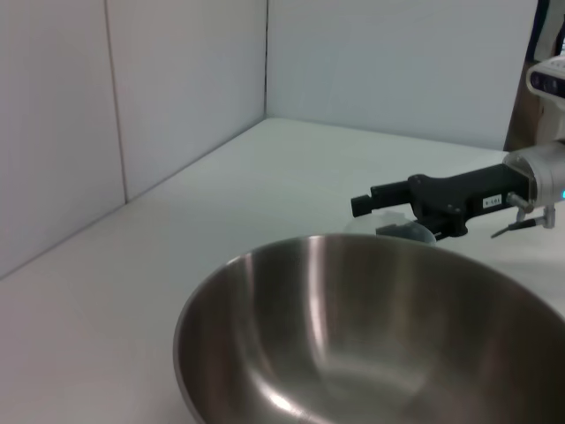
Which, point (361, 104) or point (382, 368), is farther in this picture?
point (361, 104)

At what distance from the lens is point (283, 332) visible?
376mm

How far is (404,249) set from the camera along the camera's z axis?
0.381 metres

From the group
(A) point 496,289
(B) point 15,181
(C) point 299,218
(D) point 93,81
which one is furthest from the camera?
(C) point 299,218

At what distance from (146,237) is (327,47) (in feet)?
1.593

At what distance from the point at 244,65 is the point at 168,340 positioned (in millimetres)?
544

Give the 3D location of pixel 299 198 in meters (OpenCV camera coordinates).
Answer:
(0.028, -0.020, 0.659)

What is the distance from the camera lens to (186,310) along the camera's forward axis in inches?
11.66

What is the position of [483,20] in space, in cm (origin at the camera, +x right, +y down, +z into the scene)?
(29.7, -27.9, 78.1)

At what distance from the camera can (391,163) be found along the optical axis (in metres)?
0.773

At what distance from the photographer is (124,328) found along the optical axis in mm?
431

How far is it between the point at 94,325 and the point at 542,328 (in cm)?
32.4

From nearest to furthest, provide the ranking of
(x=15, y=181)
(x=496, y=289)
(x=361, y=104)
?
1. (x=496, y=289)
2. (x=15, y=181)
3. (x=361, y=104)

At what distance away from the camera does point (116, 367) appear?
39.2cm

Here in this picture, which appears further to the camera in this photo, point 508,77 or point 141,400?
point 508,77

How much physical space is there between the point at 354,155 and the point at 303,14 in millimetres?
257

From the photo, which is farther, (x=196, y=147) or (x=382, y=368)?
(x=196, y=147)

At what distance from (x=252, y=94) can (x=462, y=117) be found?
337 mm

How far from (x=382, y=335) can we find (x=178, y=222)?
28.6 cm

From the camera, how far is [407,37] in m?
0.828

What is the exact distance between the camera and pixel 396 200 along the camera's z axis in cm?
52.6

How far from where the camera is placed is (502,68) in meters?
0.799

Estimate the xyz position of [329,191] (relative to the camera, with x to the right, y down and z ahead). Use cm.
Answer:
(6.7, -2.9, 68.1)
